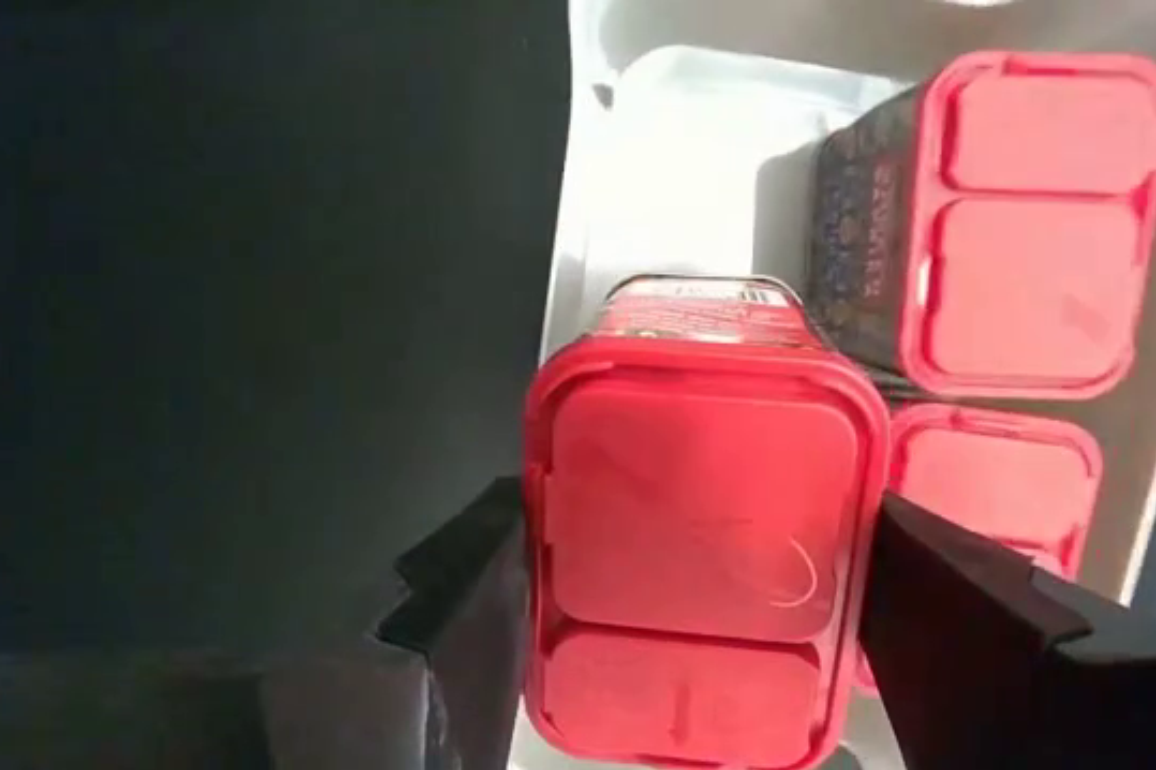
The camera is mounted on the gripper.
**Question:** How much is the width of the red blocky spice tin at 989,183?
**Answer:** Approximately 86 mm.

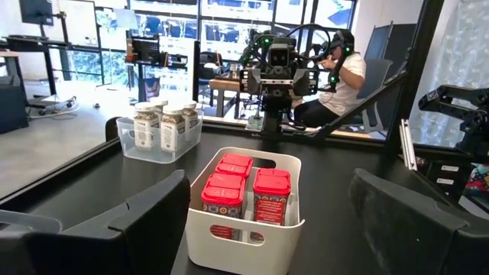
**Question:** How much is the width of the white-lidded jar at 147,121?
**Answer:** Approximately 48 mm.

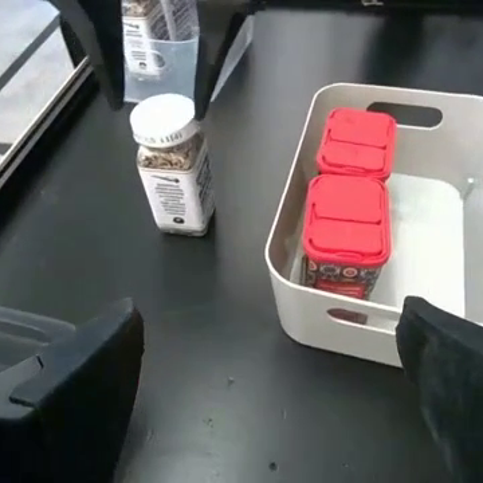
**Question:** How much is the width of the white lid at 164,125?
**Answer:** Approximately 42 mm.

